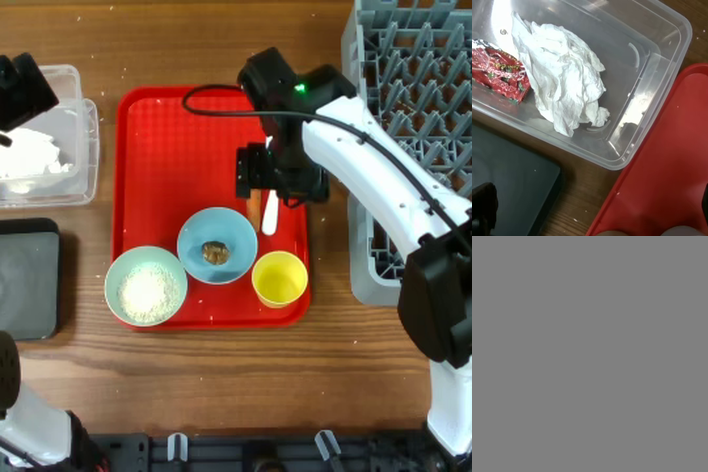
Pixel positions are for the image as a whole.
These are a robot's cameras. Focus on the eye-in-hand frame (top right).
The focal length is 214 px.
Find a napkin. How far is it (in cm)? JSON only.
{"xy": [562, 72], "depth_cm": 26.4}
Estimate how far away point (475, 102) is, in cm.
22.2
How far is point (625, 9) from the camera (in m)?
0.27
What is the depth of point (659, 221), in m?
0.36
